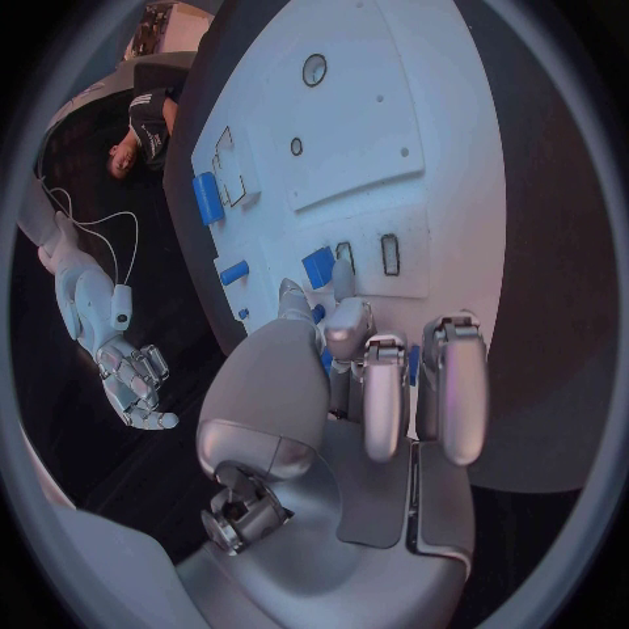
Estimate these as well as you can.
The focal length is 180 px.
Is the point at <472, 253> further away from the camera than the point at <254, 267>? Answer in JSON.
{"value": false}
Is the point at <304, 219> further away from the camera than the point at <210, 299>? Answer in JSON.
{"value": false}
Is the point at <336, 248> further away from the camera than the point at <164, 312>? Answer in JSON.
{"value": false}
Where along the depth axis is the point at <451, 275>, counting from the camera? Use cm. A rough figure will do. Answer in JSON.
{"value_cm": 10}
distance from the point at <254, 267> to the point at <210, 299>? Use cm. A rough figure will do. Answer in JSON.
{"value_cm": 28}
